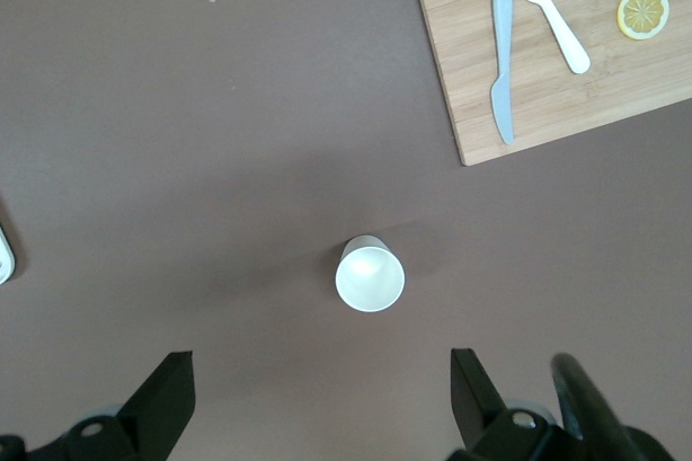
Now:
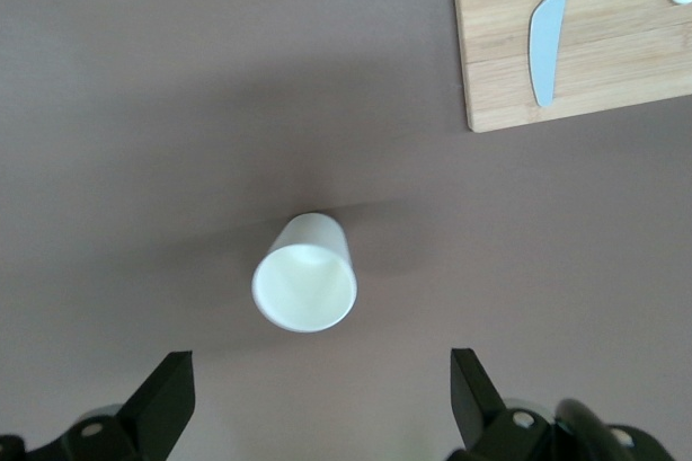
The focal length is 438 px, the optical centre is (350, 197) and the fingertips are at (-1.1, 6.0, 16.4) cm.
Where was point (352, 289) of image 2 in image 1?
[402, 276]
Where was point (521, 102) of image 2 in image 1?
[493, 142]
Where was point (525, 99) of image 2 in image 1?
[496, 141]
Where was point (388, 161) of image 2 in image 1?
[412, 193]
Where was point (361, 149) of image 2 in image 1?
[392, 187]
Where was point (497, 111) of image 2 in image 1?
[479, 150]
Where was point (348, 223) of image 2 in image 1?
[389, 240]
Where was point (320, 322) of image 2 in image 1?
[382, 304]
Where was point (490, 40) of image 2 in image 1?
[468, 106]
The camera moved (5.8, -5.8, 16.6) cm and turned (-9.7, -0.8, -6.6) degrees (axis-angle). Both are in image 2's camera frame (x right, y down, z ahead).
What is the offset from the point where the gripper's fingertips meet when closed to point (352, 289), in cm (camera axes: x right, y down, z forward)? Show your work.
Match in image 1: (402, 276)
Lens distortion: small
With the camera's turn undone = (402, 276) rotated by (9.7, 0.8, 6.6) degrees = (402, 207)
Disparity in y = 207 − 289 = -82 px
Pixels from centre = 207 − 197 = 10 px
Depth = (focal length × move down − pixels from centre × move ahead) ÷ disparity = (438 × (-5.8) − 10 × 16.6) ÷ (-82) = (-2540.4 − 166) ÷ (-82) = -2706.4 ÷ (-82) = 33.0 cm
Right of the camera = (x − centre x) × depth ÷ focal length = (352 − 350) × 33.0 ÷ 438 = 0.2 cm
Down from the camera = (y − centre y) × depth ÷ focal length = (289 − 197) × 33.0 ÷ 438 = 6.9 cm
Offset = (right, down, depth) − fingertips = (0.2, 6.9, 33.0) − (-1.1, 6.0, 16.4) = (1.3, 0.9, 16.6) cm
Between the fingers? no
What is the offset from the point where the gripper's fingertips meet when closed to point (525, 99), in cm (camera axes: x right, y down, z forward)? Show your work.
Match in image 1: (496, 141)
Lens distortion: small
With the camera's turn undone = (496, 141) rotated by (9.7, 0.8, 6.6) degrees = (518, 81)
Disparity in y = 81 − 99 = -18 px
Pixels from centre = 81 − 197 = -116 px
Depth = (focal length × move down − pixels from centre × move ahead) ÷ disparity = (438 × (-5.8) − (-116) × 16.6) ÷ (-18) = (-2540.4 − (-1925.6)) ÷ (-18) = -614.8 ÷ (-18) = 34.2 cm
Right of the camera = (x − centre x) × depth ÷ focal length = (525 − 350) × 34.2 ÷ 438 = 13.7 cm
Down from the camera = (y − centre y) × depth ÷ focal length = (99 − 197) × 34.2 ÷ 438 = -7.7 cm
Offset = (right, down, depth) − fingertips = (13.7, -7.7, 34.2) − (-1.1, 6.0, 16.4) = (14.8, -13.7, 17.8) cm
Between the fingers? no
